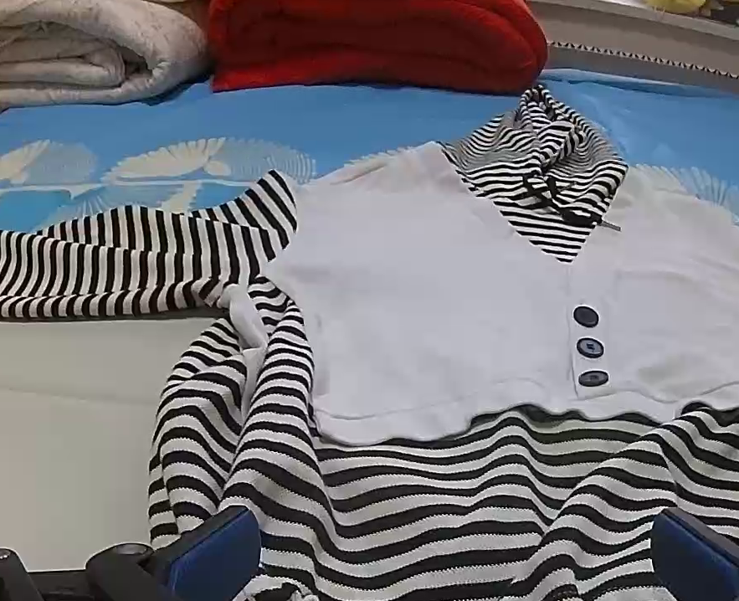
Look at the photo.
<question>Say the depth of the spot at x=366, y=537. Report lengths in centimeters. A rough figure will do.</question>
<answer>About 28 centimeters from the camera.</answer>
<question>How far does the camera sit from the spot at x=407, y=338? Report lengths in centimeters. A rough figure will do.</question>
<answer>It's roughly 44 centimeters from the lens.</answer>
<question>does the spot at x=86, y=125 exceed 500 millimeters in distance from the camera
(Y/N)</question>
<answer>Y</answer>
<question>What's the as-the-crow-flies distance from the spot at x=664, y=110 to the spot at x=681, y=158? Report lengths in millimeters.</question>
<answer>approx 258 millimeters</answer>
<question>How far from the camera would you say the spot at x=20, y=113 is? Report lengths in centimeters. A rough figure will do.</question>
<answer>The spot at x=20, y=113 sits about 101 centimeters away.</answer>
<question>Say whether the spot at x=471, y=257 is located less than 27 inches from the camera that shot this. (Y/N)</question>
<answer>Y</answer>
